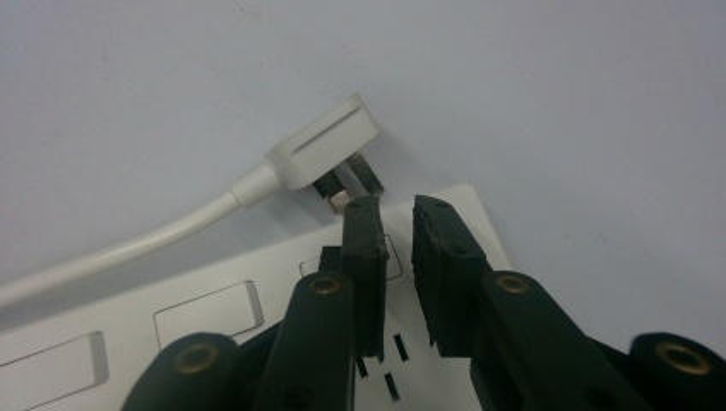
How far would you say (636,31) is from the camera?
0.584ft

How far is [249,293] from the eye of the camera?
0.109 meters

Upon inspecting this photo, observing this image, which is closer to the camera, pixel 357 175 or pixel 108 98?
pixel 357 175

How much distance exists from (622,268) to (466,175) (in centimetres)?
6.9

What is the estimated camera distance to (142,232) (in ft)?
0.456

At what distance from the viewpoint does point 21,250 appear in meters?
0.135

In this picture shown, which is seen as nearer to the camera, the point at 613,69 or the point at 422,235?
the point at 422,235

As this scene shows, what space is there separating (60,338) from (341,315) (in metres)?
0.094

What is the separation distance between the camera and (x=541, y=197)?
150 millimetres

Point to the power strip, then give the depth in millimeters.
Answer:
(213, 312), 108 millimeters

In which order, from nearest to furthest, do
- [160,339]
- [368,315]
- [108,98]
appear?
[368,315] → [160,339] → [108,98]

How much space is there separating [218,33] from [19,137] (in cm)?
9.0

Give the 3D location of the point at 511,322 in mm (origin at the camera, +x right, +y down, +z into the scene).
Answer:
(24, 19, 60)

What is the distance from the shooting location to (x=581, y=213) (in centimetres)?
14.9

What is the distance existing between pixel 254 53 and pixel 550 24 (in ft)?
0.460

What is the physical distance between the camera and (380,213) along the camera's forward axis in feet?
0.324

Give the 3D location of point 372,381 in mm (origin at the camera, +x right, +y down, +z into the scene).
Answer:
(3, 50, 105)

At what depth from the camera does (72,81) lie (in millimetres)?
157
